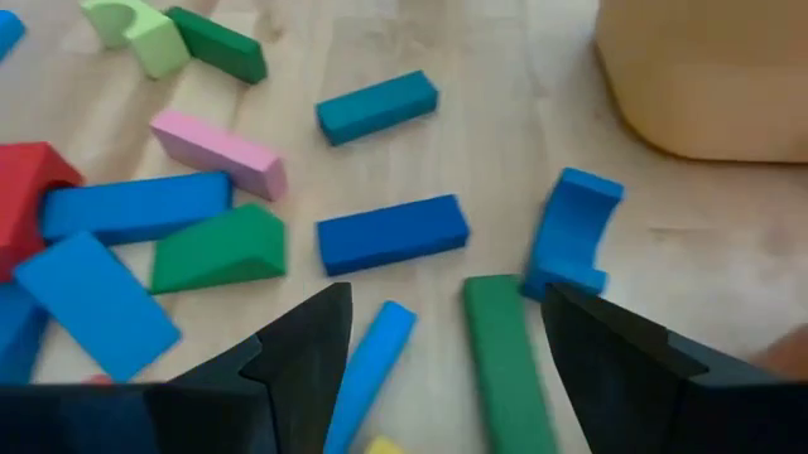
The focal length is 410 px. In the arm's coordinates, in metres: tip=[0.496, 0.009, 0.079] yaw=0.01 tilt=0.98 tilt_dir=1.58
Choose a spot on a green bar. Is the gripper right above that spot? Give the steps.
Green bar: at (506, 347)
Going straight down, the gripper lands at: (432, 377)
Offset right in the picture ≈ 0.030 m
Offset up in the picture ≈ 0.009 m
Picture right, in the arm's axes = (cos(yaw), sin(yaw)) = (cos(0.01), sin(0.01)) = (1.000, 0.010)
Picture up, in the arm's axes = (-sin(yaw), cos(yaw)) = (-0.010, 1.000)
Move = offset right × picture right + offset up × picture up = 0.030 × (1.000, 0.010) + 0.009 × (-0.010, 1.000) = (0.030, 0.009) m
Target = tip + move = (0.496, 0.009) + (0.030, 0.009) = (0.526, 0.018) m
Length of the move = √(0.030² + 0.009²) = 0.031 m
Lined up (within 0.02 m)? 0.031 ≥ 0.02, so no
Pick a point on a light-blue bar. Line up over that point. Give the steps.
Light-blue bar: at (368, 371)
Going straight down, the gripper lands at: (432, 377)
Offset right in the picture ≈ -0.025 m
Offset up in the picture ≈ -0.004 m
Picture right, in the arm's axes = (cos(yaw), sin(yaw)) = (cos(0.01), sin(0.01)) = (1.000, 0.010)
Picture up, in the arm's axes = (-sin(yaw), cos(yaw)) = (-0.010, 1.000)
Move = offset right × picture right + offset up × picture up = -0.025 × (1.000, 0.010) + (-0.004) × (-0.010, 1.000) = (-0.025, -0.004) m
Target = tip + move = (0.496, 0.009) + (-0.025, -0.004) = (0.471, 0.005) m
Length of the move = √((-0.025)² + (-0.004)²) = 0.025 m
Already lined up (within 0.02 m)? 0.025 ≥ 0.02, so no
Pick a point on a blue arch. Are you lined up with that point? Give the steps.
Blue arch: at (575, 233)
Going straight down, the gripper lands at: (432, 377)
Offset right in the picture ≈ 0.070 m
Offset up in the picture ≈ 0.063 m
Picture right, in the arm's axes = (cos(yaw), sin(yaw)) = (cos(0.01), sin(0.01)) = (1.000, 0.010)
Picture up, in the arm's axes = (-sin(yaw), cos(yaw)) = (-0.010, 1.000)
Move = offset right × picture right + offset up × picture up = 0.070 × (1.000, 0.010) + 0.063 × (-0.010, 1.000) = (0.069, 0.064) m
Target = tip + move = (0.496, 0.009) + (0.069, 0.064) = (0.565, 0.073) m
Length of the move = √(0.069² + 0.064²) = 0.094 m
Lined up (within 0.02 m)? 0.094 ≥ 0.02, so no
